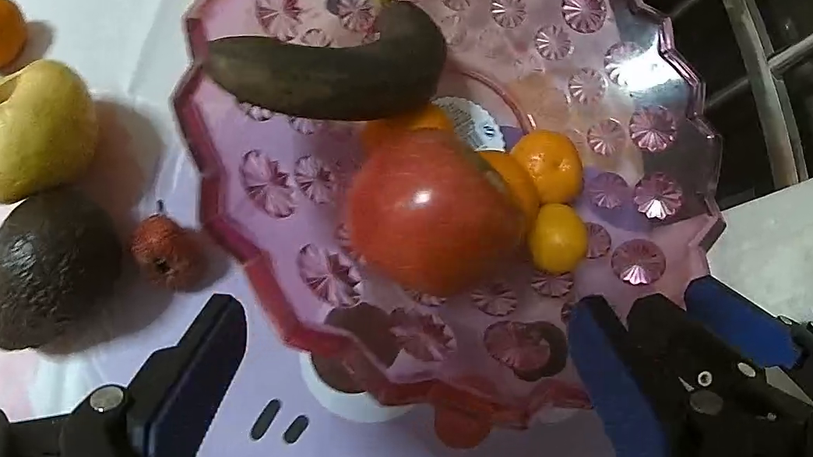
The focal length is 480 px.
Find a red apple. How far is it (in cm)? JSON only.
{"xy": [432, 217], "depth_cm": 15.7}
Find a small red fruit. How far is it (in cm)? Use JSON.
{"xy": [165, 250], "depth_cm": 17.9}
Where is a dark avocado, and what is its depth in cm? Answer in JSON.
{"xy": [51, 268], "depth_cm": 14.3}
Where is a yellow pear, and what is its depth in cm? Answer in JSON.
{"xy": [23, 131], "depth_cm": 14.4}
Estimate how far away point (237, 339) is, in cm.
10.4
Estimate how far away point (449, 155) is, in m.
0.16
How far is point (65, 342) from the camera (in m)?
0.17
